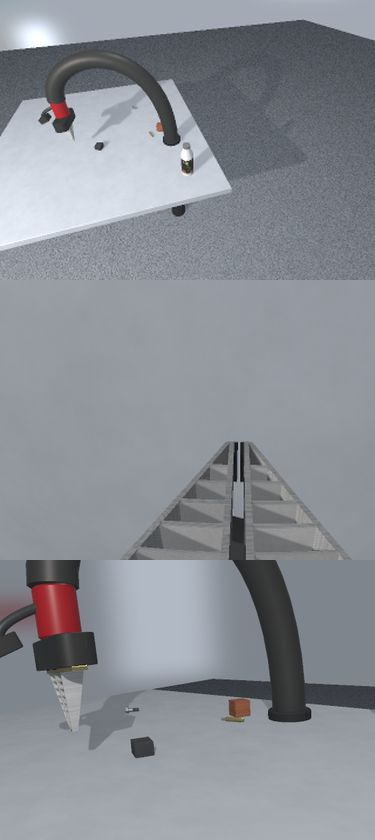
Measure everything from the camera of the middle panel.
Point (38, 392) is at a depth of 8.6 inches.
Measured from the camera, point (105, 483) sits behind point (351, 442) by 2.0 inches.
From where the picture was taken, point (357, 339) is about 6.4 inches away.
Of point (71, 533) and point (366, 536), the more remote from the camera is point (71, 533).
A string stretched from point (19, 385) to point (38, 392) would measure 0.6 inches.
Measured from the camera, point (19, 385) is 8.6 inches away.
